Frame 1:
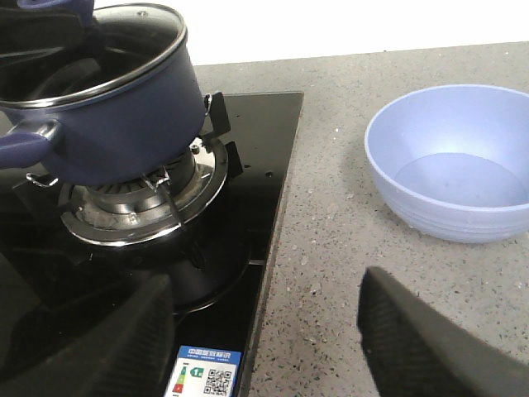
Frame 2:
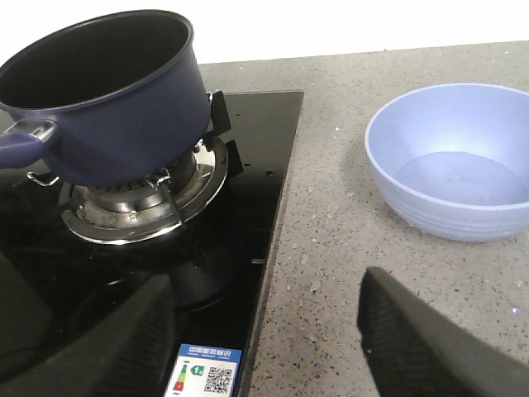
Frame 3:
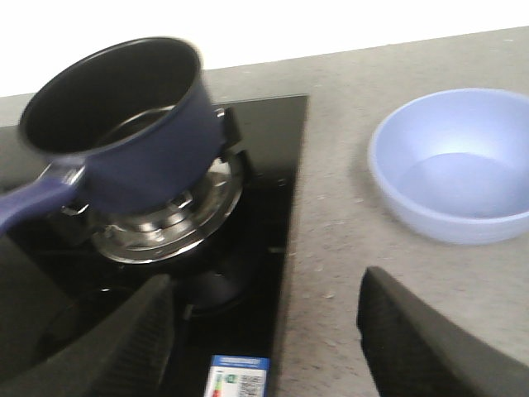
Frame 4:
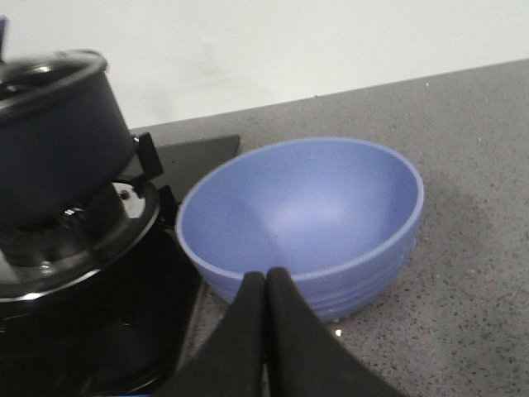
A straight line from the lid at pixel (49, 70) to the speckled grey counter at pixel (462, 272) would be 366 millimeters long.
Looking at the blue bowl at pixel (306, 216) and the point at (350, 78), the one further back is the point at (350, 78).
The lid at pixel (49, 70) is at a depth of 356 millimeters.
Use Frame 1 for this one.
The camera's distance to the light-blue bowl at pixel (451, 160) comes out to 378 millimeters.
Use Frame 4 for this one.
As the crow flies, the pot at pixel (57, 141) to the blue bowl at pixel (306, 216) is 189 millimeters.
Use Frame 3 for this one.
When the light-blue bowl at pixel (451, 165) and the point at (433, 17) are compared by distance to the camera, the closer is the light-blue bowl at pixel (451, 165).
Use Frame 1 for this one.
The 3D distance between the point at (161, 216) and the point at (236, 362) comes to 159 millimeters.
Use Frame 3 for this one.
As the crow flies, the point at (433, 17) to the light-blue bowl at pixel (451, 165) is 276 millimeters.
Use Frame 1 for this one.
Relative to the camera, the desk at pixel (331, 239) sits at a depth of 344 millimeters.
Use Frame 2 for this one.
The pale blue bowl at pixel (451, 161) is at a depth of 378 millimeters.
